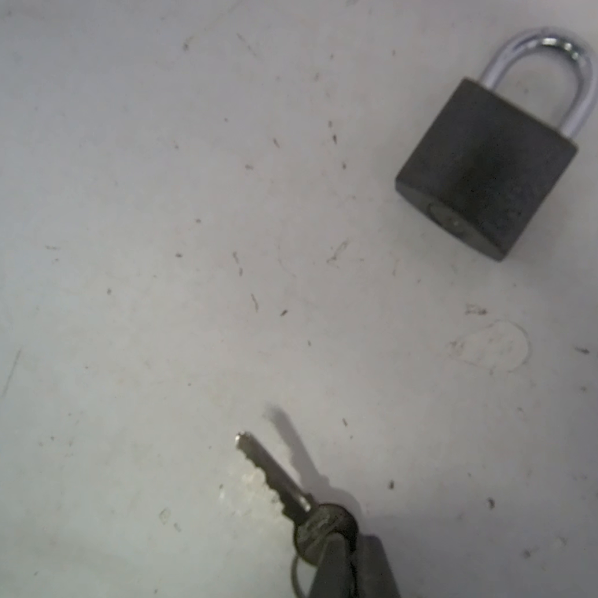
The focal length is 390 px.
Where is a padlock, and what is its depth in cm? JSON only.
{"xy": [481, 172], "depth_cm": 8.9}
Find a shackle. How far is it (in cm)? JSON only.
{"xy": [531, 41], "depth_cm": 10.1}
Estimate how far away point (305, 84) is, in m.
0.110
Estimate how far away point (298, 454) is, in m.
0.103
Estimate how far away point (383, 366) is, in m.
0.101
